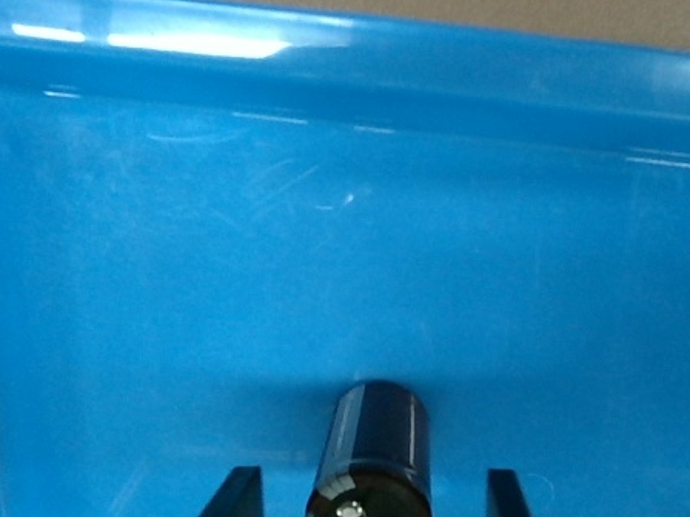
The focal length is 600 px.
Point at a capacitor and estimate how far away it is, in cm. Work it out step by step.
Location: (368, 513)
Opposite edges: (316, 476), (428, 476)
Apparent size = 428 − 316 = 112 px
True size ≈ 2.7 cm
Distance from the camera = focal length × true size / apparent size = 600 × 2.7 / 112 = 14.5 cm
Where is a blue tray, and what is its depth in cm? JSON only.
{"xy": [197, 216], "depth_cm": 16.5}
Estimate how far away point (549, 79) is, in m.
0.125
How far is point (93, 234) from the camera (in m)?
0.166
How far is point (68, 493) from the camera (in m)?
0.193
